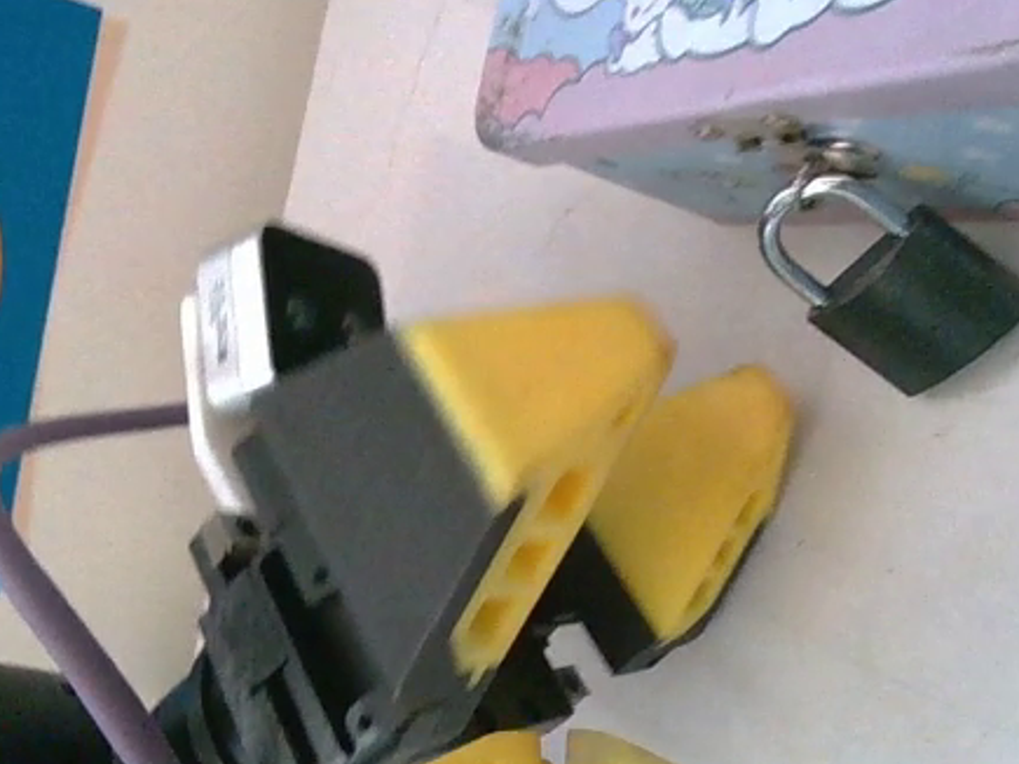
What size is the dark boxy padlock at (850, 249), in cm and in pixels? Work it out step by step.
Physical size ≈ 5.0 cm
Edge pixels: (778, 195), (983, 351)
Size in pixels = sqrt((983 - 778)^2 + (351 - 195)^2) = 258 px
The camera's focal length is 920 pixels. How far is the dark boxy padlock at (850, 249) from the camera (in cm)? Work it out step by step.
Distance from the camera = focal length * physical size / size in pixels = 920 * 5.0 / 258 = 17.8 cm
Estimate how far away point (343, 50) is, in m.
0.574
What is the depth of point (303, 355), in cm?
21.4
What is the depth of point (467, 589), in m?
0.137
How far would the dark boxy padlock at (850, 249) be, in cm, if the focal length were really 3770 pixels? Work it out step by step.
Distance from the camera = focal length * physical size / size in pixels = 3770 * 5.0 / 258 = 73.1 cm
